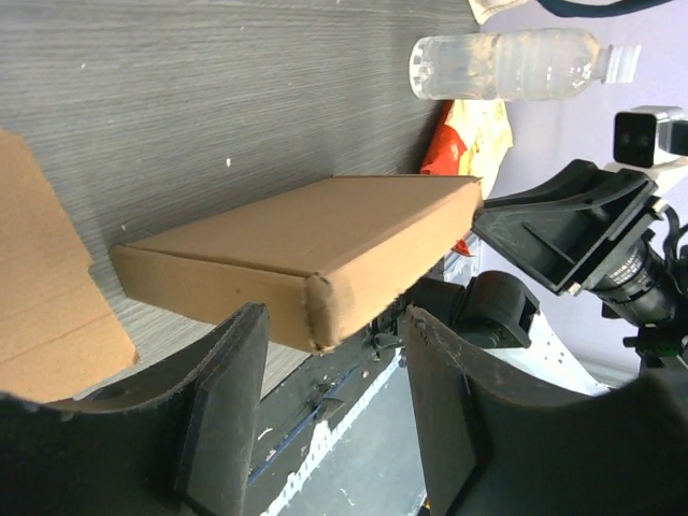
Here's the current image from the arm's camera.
Assuming the axes x right, y down, z forward, what is the location of the lid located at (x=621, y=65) in cm relative to the camera?
Answer:
[24.1, -17.0, 36.4]
